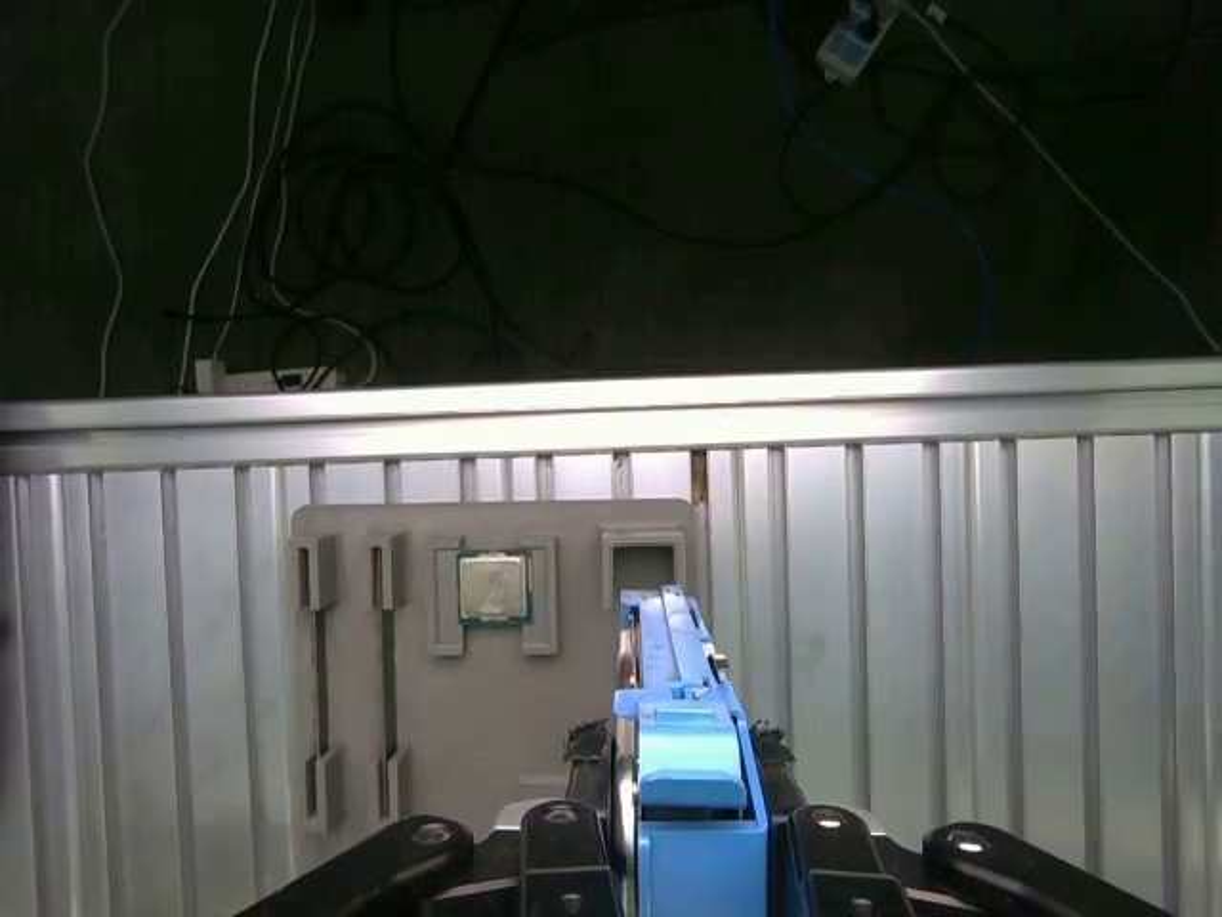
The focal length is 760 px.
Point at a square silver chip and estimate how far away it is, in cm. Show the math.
Position in the image: (493, 577)
Edge pixels: (493, 553), (493, 621)
Span in the image = 621 − 553 = 68 px
True span ≈ 3.4 cm
Distance = focal length × true span ÷ span in the image = 760 × 3.4 ÷ 68 = 38.0 cm
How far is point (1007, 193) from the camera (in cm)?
120.2
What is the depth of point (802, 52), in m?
1.197
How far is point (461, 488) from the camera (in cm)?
39.1
